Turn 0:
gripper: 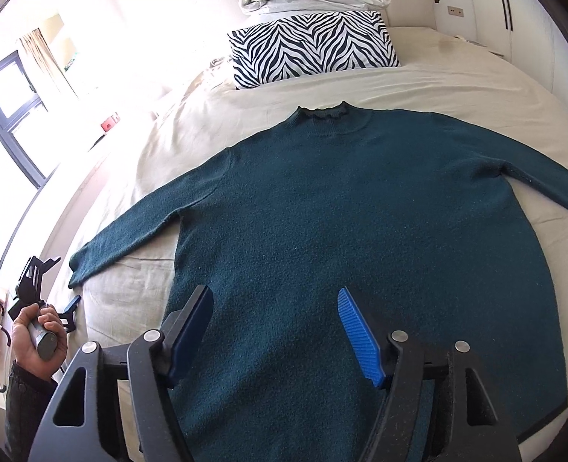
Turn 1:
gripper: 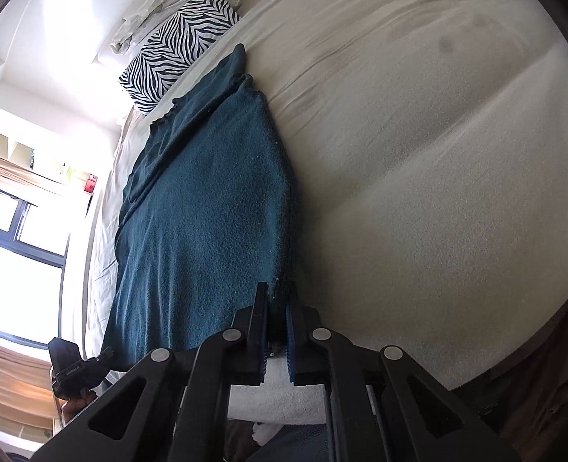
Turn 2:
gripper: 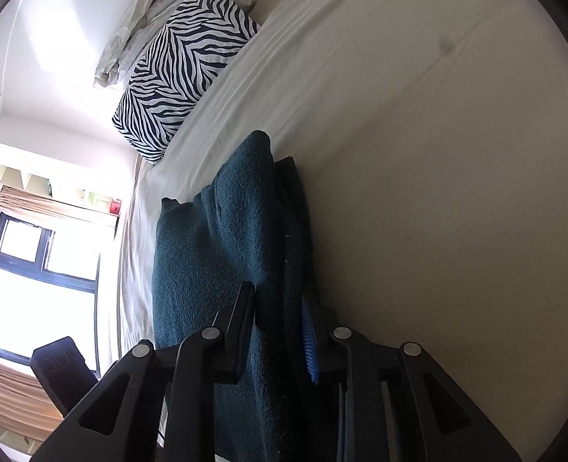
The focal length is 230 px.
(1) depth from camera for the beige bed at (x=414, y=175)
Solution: approximately 114 millimeters
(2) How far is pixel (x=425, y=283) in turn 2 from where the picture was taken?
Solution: approximately 100 millimeters
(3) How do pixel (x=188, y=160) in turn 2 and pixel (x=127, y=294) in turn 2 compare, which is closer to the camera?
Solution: pixel (x=188, y=160) in turn 2
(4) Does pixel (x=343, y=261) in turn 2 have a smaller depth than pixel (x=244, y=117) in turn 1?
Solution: yep
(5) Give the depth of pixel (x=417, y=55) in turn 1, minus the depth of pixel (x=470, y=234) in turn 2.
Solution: 55 millimeters
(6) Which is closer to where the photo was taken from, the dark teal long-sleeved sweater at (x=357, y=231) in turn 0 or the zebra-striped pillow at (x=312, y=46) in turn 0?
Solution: the dark teal long-sleeved sweater
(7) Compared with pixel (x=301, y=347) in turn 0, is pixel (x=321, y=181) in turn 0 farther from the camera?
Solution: yep
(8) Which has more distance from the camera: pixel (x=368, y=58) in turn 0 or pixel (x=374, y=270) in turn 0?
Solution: pixel (x=368, y=58) in turn 0
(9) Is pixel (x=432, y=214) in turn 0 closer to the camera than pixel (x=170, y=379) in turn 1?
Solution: nope
